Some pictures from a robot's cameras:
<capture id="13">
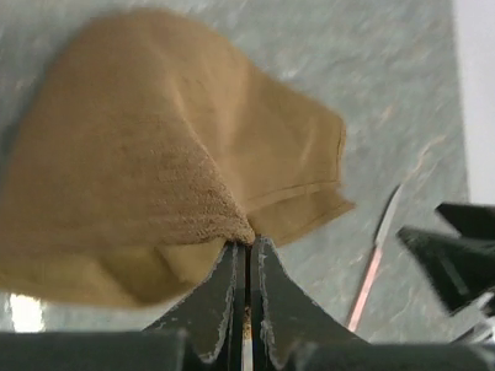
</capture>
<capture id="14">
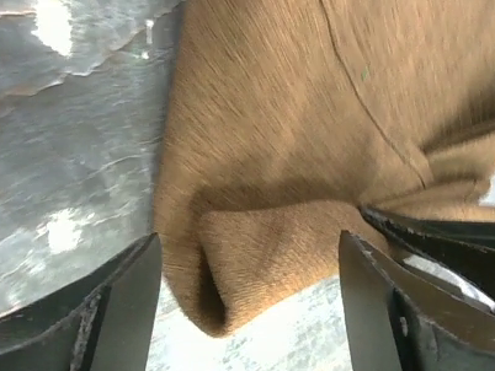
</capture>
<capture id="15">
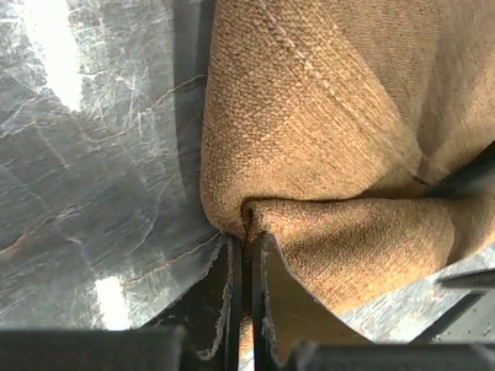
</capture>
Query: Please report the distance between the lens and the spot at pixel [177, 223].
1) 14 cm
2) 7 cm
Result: 1) 14 cm
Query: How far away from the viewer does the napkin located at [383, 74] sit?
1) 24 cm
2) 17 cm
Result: 2) 17 cm
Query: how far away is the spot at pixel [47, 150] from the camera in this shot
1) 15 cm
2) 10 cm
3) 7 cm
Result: 2) 10 cm
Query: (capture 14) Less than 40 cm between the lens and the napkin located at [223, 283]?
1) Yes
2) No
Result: 1) Yes
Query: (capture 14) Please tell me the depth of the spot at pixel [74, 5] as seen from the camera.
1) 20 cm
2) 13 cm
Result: 2) 13 cm
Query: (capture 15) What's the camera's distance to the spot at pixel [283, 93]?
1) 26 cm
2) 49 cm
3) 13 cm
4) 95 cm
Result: 3) 13 cm
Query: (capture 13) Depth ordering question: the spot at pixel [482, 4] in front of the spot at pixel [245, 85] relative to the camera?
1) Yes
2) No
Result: 2) No
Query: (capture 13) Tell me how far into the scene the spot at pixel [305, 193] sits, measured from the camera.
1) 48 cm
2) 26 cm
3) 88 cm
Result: 1) 48 cm
